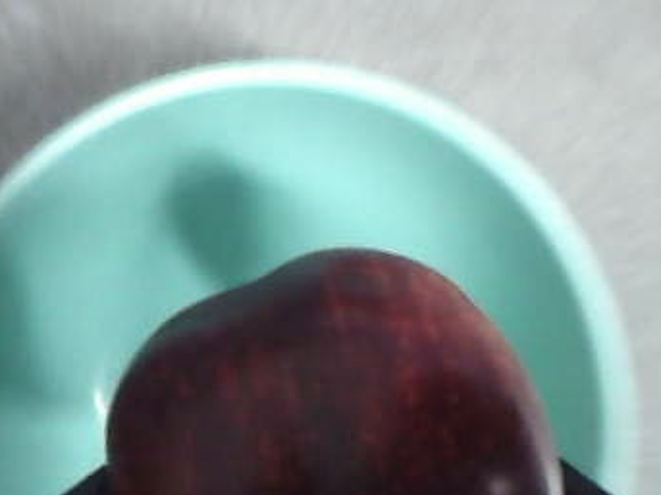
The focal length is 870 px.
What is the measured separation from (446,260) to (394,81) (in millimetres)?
55

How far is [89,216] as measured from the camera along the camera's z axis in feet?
0.57

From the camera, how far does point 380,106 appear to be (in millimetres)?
158

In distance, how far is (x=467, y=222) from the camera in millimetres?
172

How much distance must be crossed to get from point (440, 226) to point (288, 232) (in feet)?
0.12

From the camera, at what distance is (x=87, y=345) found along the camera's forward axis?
0.609ft

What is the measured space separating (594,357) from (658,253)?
75mm

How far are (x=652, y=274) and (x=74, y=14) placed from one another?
0.504 ft

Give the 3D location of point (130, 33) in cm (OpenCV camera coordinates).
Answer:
(-4.7, -5.0, 20.7)

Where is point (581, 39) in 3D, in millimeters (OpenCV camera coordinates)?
(64, -53, 225)

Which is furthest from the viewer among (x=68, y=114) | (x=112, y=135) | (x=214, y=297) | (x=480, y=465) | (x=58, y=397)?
(x=68, y=114)

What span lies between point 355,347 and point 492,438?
1.8cm

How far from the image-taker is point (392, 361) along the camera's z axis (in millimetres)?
97

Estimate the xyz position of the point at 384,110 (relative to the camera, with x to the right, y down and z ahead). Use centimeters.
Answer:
(1.0, -2.5, 15.8)

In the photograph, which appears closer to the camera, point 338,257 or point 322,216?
point 338,257

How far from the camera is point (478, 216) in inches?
6.67

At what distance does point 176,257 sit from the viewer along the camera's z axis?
7.64 inches

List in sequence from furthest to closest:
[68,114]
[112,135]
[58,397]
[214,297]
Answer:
1. [68,114]
2. [58,397]
3. [112,135]
4. [214,297]

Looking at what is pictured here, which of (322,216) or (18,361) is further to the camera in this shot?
(322,216)

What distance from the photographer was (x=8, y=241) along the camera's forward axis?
15.6 centimetres

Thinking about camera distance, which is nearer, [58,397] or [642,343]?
[58,397]

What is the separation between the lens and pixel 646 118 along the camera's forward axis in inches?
8.87

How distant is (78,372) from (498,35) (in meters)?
0.13
